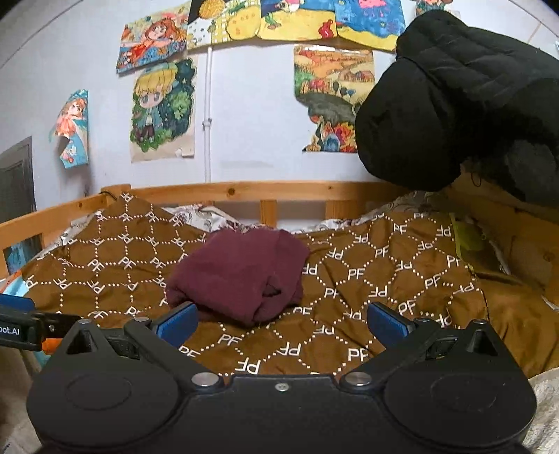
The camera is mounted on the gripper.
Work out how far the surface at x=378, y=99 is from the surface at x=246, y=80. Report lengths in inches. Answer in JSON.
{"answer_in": 17.2}

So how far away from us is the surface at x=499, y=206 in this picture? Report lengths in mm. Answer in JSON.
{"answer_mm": 422}

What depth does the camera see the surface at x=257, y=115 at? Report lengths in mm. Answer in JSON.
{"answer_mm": 716}

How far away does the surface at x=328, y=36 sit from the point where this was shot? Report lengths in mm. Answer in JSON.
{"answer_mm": 607}

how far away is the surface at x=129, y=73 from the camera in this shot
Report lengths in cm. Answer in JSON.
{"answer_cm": 66.6}

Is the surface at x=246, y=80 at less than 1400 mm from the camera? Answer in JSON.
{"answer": true}

